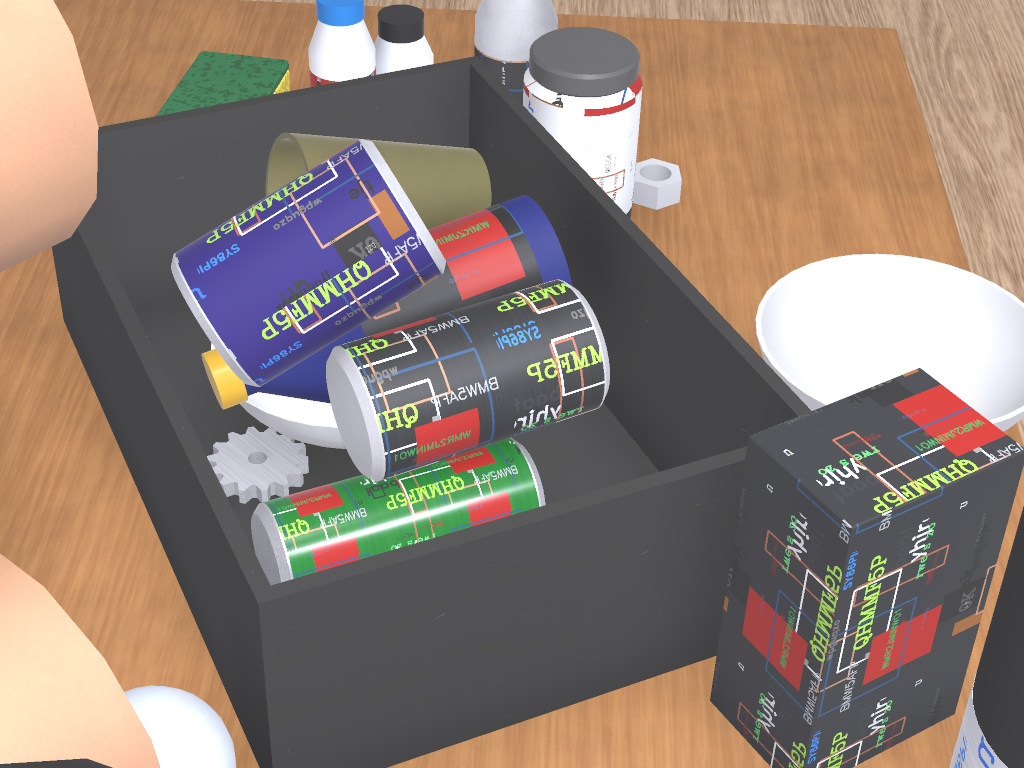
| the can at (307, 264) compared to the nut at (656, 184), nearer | the can |
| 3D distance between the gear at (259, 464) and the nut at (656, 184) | 355 mm |
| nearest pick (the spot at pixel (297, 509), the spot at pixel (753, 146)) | the spot at pixel (297, 509) |
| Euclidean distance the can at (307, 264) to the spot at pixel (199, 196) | 231 mm |
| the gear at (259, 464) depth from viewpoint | 883 mm |
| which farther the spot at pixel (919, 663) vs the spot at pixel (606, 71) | the spot at pixel (606, 71) |
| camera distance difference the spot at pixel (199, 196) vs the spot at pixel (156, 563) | 138 mm |
